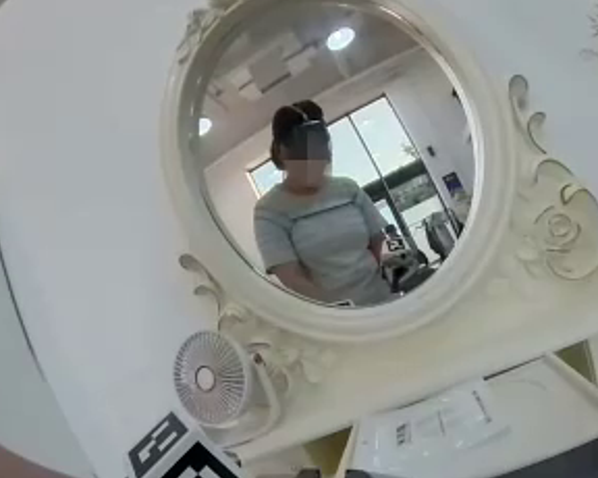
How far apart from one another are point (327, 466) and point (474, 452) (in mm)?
255

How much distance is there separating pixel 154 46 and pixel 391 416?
79.2cm

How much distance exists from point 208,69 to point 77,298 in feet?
1.964

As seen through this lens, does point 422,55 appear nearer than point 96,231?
Yes

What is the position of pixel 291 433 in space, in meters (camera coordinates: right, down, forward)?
(-0.014, 0.263, 0.374)

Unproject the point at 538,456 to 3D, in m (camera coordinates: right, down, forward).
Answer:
(0.172, 0.146, 0.150)

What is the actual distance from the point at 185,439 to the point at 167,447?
0.056ft

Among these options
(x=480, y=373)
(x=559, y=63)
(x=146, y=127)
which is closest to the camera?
(x=480, y=373)

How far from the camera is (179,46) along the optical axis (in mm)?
570

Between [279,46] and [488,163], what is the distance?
41.5 cm

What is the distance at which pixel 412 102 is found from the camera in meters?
0.485

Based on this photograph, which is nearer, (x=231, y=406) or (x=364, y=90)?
(x=231, y=406)

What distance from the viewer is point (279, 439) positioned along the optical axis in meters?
0.377

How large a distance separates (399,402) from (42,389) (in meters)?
1.066

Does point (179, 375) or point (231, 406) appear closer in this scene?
point (231, 406)

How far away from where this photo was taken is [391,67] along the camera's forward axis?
1.631ft

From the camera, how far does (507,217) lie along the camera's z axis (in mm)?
392

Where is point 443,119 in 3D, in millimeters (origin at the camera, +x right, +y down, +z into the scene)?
(219, -195, 467)

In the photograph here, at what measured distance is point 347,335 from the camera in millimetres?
454

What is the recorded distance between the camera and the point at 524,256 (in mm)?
388

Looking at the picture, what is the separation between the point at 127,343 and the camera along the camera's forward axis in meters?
0.631

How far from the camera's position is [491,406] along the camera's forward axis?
0.237m

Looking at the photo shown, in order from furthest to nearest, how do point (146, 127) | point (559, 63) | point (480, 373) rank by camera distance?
point (146, 127) > point (559, 63) > point (480, 373)
